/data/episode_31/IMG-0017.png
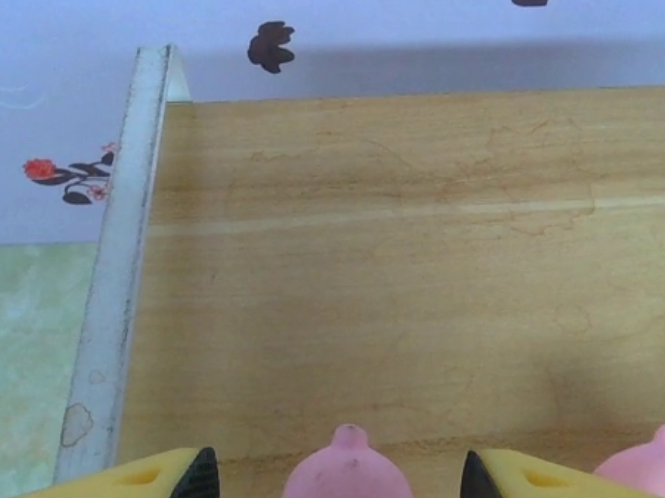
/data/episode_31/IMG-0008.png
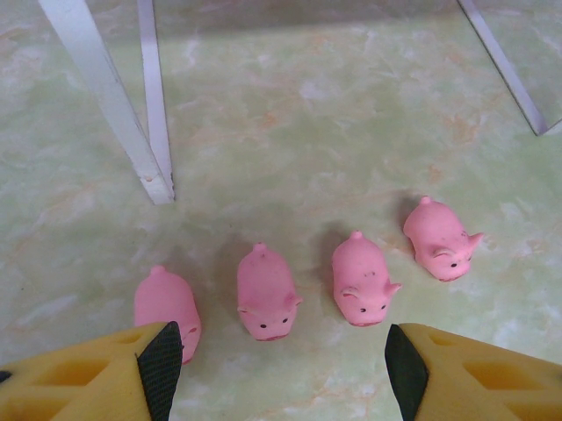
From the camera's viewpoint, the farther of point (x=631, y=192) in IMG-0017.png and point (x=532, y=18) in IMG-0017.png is point (x=532, y=18) in IMG-0017.png.
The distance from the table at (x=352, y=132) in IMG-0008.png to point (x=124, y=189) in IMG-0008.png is 15.9 centimetres.
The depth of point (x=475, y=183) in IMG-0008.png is 24.0 centimetres.
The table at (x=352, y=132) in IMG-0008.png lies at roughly 24.7 centimetres from the camera.
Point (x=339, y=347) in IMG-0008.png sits 18.9 centimetres from the camera.
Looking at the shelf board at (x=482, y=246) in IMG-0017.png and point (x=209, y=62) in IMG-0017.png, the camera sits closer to the shelf board at (x=482, y=246) in IMG-0017.png.
